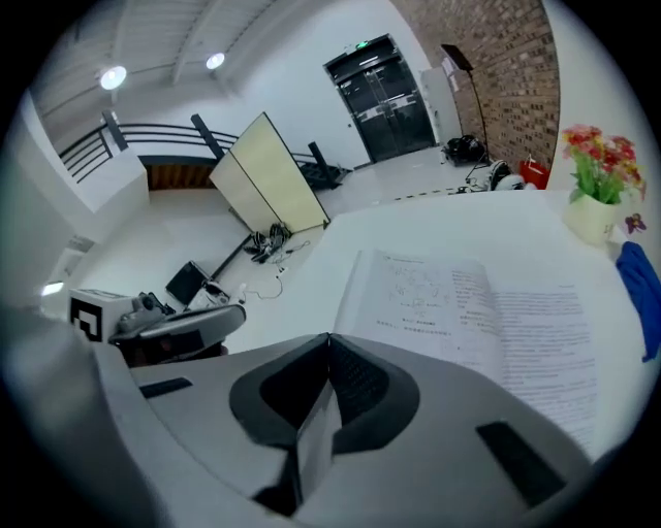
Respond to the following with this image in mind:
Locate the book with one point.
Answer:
(485, 310)

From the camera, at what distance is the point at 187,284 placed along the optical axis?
247.7cm

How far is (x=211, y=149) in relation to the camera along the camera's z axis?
7.701 ft

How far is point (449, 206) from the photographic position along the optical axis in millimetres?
297

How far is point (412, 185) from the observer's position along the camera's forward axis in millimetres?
2159

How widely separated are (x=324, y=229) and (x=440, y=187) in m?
1.766

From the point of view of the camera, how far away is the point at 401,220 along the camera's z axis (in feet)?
1.137

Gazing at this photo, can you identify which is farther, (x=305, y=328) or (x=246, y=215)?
(x=246, y=215)

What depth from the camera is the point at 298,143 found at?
4.353m

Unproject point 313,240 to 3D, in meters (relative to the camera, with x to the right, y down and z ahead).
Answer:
(-0.261, -0.291, 2.246)

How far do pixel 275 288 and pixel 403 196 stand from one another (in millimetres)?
2121

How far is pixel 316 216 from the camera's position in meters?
2.376

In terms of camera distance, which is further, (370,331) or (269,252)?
(269,252)

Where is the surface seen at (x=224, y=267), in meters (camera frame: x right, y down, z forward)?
(-2.776, 0.180, 3.598)

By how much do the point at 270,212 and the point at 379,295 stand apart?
2.798m

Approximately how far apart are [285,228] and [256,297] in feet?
4.511

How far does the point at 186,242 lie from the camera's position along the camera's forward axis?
286.7 centimetres

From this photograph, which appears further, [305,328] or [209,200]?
[209,200]
